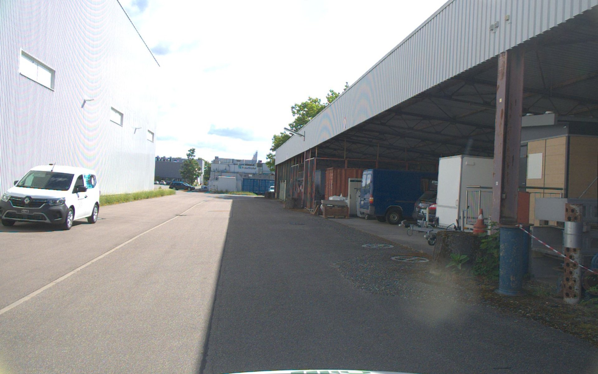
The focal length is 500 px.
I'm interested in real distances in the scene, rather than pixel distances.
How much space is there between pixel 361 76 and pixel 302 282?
12960 mm

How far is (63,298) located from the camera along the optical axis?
6814 mm

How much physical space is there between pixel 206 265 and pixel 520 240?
18.8ft

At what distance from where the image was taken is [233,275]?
28.5 ft

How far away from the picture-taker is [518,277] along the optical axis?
849 centimetres

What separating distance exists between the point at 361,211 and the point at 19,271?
16.2m

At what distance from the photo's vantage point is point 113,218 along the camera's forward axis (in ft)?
66.4

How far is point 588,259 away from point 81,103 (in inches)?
1178

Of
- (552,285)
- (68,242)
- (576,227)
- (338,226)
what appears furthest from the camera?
(338,226)

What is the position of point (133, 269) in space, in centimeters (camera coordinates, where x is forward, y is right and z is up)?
(918, -311, -149)

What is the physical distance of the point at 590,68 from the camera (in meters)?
14.8

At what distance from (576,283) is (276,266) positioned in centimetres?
512

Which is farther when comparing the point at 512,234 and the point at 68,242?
the point at 68,242

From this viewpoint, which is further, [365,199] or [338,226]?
[365,199]

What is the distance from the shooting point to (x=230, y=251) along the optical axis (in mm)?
11759

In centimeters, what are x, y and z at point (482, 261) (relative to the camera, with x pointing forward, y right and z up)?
(854, 304, -125)

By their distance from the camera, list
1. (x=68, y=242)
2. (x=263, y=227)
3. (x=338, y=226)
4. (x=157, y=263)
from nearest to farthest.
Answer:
(x=157, y=263), (x=68, y=242), (x=263, y=227), (x=338, y=226)

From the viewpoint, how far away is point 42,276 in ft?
26.9

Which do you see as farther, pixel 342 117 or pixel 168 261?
pixel 342 117

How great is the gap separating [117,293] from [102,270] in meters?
2.16

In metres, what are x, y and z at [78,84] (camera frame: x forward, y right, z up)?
(30.00, -13.45, 5.65)

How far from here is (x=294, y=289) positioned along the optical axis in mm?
7634

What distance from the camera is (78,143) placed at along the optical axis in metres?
30.5
